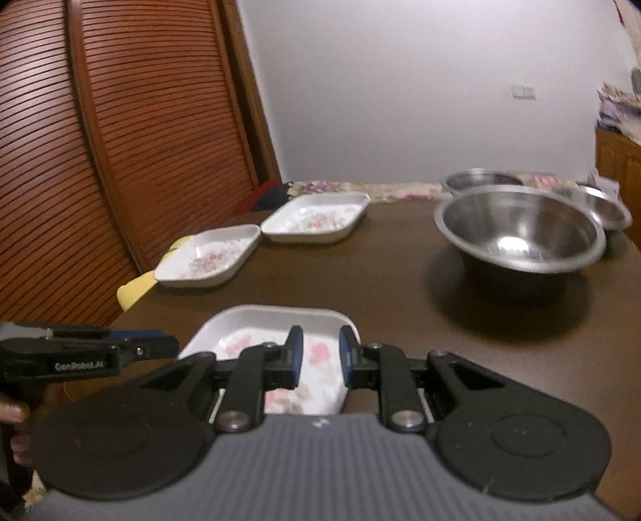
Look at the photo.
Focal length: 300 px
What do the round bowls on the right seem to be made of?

Shiny metal, likely stainless steel

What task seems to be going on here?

Someone seems to be using a hand-held gripper to handle dishes on a table.

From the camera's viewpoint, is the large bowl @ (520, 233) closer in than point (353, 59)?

yes

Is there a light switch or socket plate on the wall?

Yes, there is a small plate on the wall.

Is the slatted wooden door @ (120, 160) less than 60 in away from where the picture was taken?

yes

